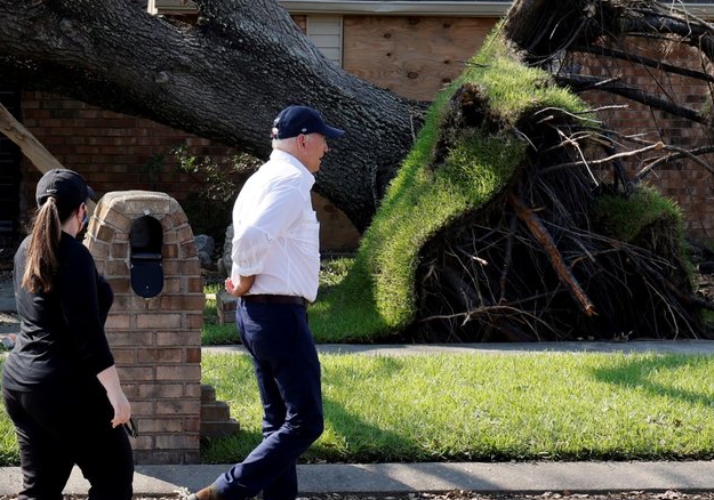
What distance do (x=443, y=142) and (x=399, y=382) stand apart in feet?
16.8

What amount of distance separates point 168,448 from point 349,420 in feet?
5.19

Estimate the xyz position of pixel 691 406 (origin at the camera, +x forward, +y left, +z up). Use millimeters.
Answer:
(15492, -1944, -912)

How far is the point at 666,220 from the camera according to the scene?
850 inches

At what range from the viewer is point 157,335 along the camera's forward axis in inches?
528

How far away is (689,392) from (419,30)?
674 inches

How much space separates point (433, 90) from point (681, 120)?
323 cm

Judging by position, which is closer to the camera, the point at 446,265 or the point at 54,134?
the point at 446,265

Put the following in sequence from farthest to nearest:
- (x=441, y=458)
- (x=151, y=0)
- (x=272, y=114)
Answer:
(x=151, y=0), (x=272, y=114), (x=441, y=458)

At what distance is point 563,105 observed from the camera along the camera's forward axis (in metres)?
20.6

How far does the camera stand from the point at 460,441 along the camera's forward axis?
46.9ft

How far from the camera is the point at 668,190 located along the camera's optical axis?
34152 mm

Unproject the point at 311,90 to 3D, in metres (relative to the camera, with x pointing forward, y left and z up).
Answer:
(24.30, 0.42, 1.46)

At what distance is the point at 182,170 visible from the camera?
33141 mm

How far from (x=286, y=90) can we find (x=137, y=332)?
11003 mm

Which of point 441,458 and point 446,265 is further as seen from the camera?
point 446,265

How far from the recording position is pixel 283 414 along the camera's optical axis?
36.9 feet

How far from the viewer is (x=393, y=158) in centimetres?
2410

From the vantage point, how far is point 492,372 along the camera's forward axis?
1731 centimetres

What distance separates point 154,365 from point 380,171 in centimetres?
1073

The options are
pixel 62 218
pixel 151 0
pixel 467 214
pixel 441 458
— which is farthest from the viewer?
pixel 151 0

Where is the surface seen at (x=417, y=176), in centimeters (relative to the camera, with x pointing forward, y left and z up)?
(2128, -48, 59)

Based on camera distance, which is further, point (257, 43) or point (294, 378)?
point (257, 43)
